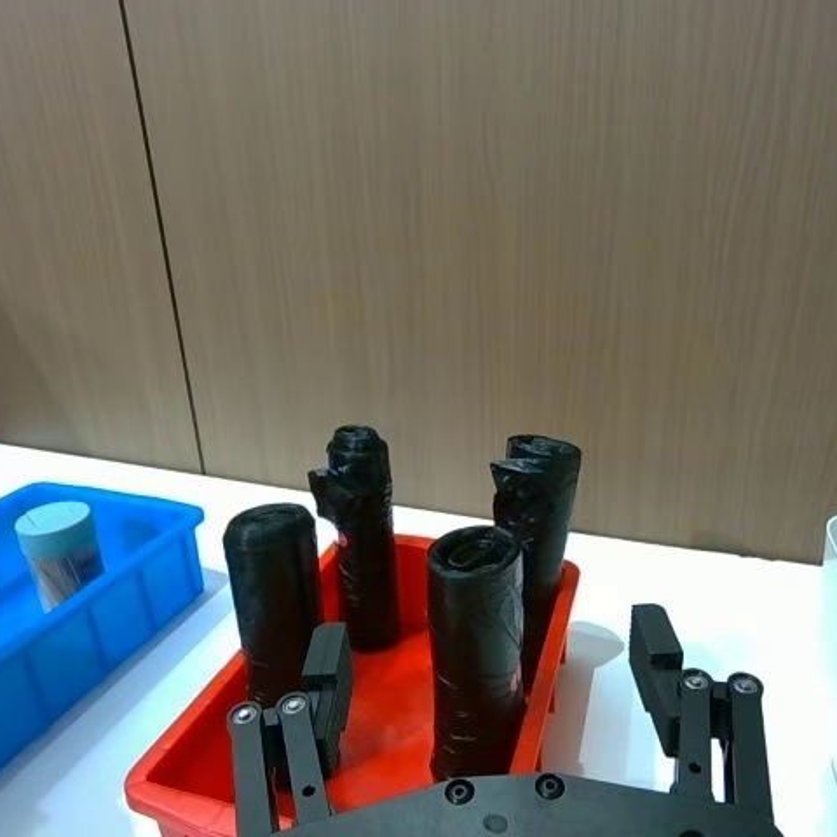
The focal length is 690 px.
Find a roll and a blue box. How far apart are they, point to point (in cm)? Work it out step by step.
Roll: pixel (475, 614), depth: about 30.3 cm
Blue box: pixel (46, 658), depth: about 41.4 cm
Gap in the image plane: about 26.7 cm
Depth gap = 41.4 - 30.3 = 11.1 cm
Straight-line distance = sqrt(gap in the image plane^2 + depth gap^2) = sqrt(26.7^2 + 11.1^2) = 28.9 cm
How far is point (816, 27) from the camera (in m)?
0.453
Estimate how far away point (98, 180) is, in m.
0.666
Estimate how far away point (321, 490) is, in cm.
44.0
